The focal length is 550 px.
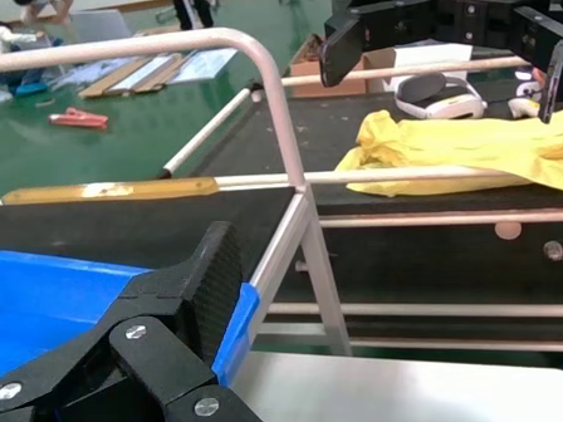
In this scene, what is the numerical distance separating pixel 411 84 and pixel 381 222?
29.14 inches

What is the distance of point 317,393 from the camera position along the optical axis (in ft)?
2.45

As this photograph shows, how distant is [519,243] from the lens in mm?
1452

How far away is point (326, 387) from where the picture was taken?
75.3 centimetres

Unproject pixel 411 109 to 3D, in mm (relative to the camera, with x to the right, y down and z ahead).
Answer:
(380, -296, 1557)

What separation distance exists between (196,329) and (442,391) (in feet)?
2.21

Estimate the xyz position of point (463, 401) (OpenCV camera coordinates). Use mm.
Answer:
(242, 256, 702)

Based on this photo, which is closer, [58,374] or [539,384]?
[58,374]

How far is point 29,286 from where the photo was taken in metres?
0.63

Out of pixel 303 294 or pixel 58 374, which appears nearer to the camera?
pixel 58 374

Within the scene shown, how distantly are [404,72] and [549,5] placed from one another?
1.62 meters

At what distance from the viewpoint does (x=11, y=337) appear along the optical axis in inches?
24.92

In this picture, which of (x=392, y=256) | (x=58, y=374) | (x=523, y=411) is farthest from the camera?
(x=392, y=256)

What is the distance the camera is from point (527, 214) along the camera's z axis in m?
1.07

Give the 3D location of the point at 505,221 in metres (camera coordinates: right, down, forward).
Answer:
(0.471, 0.023, 1.092)

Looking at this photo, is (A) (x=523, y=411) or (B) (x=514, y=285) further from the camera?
(B) (x=514, y=285)

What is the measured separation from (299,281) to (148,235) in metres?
0.64

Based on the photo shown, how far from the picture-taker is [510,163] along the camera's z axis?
3.569 feet

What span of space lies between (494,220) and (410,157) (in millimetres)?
245

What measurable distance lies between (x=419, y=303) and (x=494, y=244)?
0.891 ft

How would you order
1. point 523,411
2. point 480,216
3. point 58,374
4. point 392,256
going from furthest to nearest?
point 392,256
point 480,216
point 523,411
point 58,374

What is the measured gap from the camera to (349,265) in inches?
63.71

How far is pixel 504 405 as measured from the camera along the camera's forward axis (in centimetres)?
68.7
